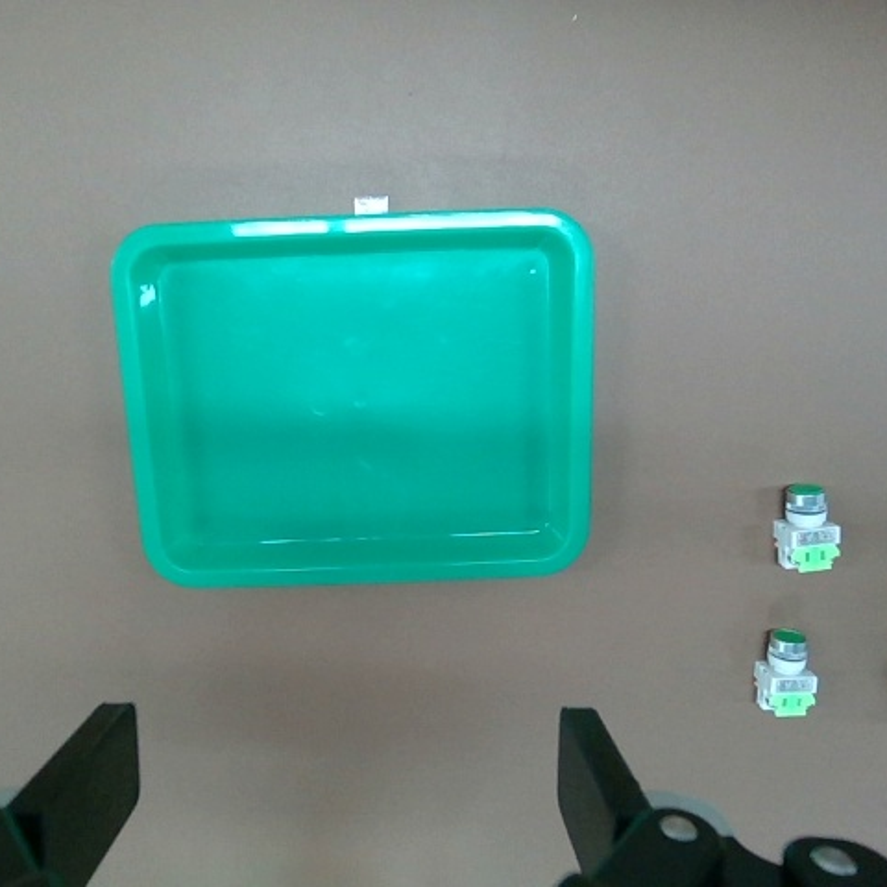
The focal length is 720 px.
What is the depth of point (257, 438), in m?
0.545
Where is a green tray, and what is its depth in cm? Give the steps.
Pixel: (359, 388)
Opposite edges: (126, 408), (591, 389)
Apparent size = √((591 - 126)² + (408 - 389)²) = 465 px
Real size ≈ 33.2 cm
Distance from the camera = focal length · real size / apparent size = 720 · 33.2 / 465 = 51.4 cm
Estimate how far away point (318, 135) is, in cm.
49.8
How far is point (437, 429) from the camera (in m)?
0.542
